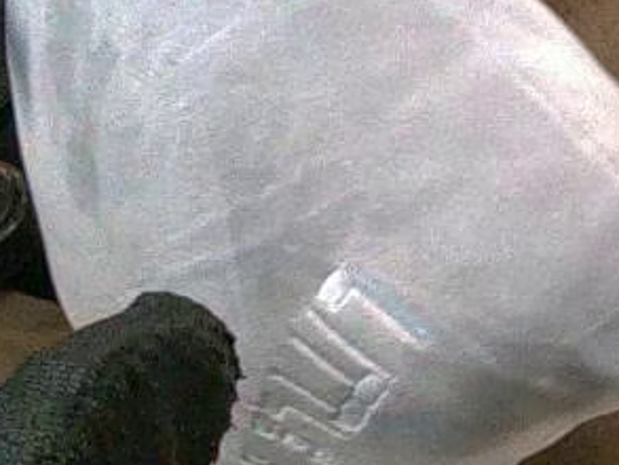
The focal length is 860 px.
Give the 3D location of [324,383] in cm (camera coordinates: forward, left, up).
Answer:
(18.8, -0.3, -3.3)

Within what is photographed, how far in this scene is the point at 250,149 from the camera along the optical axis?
0.182 m

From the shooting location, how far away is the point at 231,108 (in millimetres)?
181

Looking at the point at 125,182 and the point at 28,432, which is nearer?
the point at 28,432

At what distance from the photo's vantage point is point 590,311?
148 mm

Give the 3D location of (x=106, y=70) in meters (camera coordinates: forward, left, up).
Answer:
(0.207, 0.047, 0.038)

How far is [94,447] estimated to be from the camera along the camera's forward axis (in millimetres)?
73

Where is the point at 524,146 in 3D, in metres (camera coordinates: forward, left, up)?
(0.148, -0.038, 0.015)

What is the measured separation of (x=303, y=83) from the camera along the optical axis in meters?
0.171

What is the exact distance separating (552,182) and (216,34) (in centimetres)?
7.6

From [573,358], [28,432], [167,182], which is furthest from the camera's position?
[167,182]

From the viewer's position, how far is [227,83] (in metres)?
0.179

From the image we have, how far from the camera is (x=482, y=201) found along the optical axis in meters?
0.156

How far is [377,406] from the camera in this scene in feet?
0.615

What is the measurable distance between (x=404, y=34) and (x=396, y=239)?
0.133ft

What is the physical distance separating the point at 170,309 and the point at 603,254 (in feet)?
0.250

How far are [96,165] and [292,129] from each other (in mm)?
69

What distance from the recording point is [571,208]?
5.58 inches

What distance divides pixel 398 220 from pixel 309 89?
31 mm

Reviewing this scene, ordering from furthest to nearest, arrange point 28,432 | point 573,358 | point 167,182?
point 167,182, point 573,358, point 28,432

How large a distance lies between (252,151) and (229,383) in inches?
3.27

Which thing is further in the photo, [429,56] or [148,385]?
[429,56]

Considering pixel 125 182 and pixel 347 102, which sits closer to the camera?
pixel 347 102
